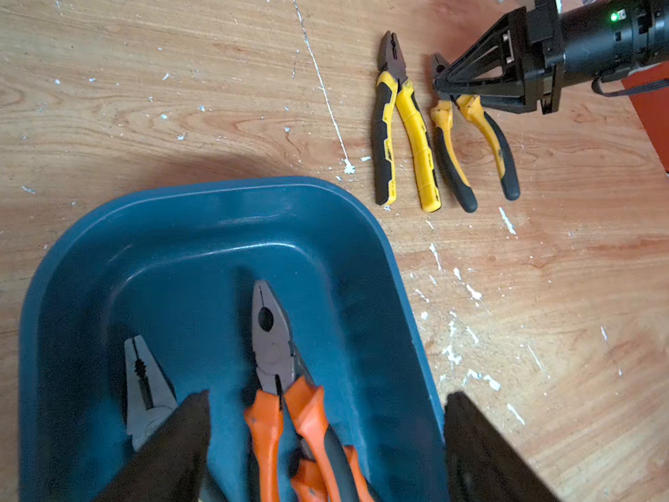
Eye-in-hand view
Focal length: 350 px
Input: Along the approach direction, how far is the yellow-and-black pliers at (x=466, y=103) past the fingertips in mm?
Output: 281 millimetres.
Input: How far is the yellow-and-black pliers at (x=466, y=103) from the tool's pointing line, up or down, in the wrist camera image in mm?
Output: 24 millimetres up.
Input: How far to the side of the end effector does the yellow-and-black pliers at (x=466, y=103) lie in mm?
Output: 141 millimetres right.
